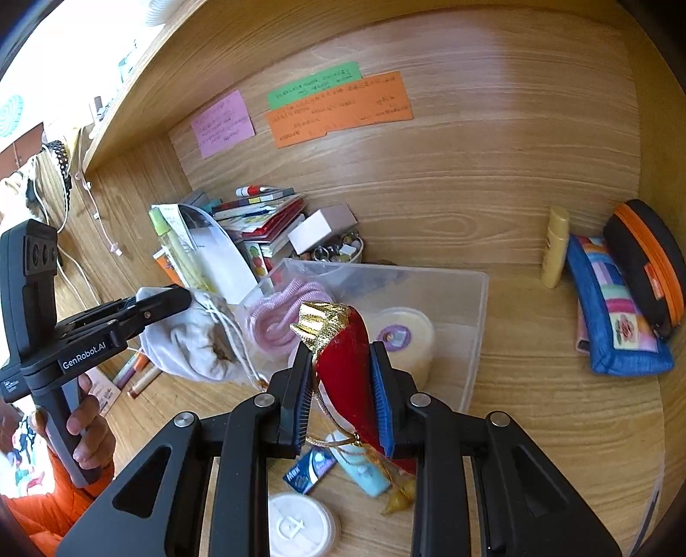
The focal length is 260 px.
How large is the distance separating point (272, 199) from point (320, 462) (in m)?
0.341

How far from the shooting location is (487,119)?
0.224m

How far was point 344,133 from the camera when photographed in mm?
311

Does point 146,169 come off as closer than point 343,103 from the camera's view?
No

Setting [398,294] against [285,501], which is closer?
[285,501]

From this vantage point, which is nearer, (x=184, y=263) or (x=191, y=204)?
(x=184, y=263)

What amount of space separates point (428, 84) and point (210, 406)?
470 mm

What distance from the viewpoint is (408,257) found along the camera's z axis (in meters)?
0.393

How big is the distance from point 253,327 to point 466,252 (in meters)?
0.300

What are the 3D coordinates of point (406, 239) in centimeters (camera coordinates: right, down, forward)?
(10.0, -6.7, 37.7)

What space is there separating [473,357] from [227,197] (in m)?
0.494

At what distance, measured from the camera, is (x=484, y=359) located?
235mm

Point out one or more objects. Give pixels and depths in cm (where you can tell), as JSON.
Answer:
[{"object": "pale blue tube", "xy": [365, 471], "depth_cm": 17.4}, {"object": "round cream lidded tub", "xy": [403, 338], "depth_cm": 20.9}, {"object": "clear plastic storage bin", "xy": [471, 342]}, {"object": "small dark blue packet", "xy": [309, 467], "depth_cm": 19.6}]

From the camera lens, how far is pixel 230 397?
11.32 inches

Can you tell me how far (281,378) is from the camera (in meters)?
0.090

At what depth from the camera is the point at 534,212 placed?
0.862ft

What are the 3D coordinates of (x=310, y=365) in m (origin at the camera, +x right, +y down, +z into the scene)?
(-0.011, 0.031, 0.099)

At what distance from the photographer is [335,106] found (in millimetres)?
288
